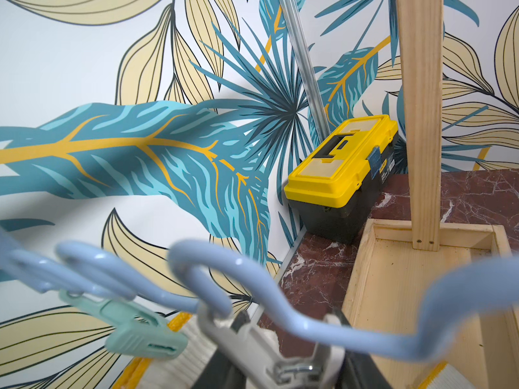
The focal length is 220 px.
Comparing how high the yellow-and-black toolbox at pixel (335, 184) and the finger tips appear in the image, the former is higher.
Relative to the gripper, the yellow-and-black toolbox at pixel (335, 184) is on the right.
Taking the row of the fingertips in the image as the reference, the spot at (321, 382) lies below it.
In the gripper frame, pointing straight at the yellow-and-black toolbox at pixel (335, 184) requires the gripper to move down.
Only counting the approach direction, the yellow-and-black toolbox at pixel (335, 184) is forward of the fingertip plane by 35.4 cm.
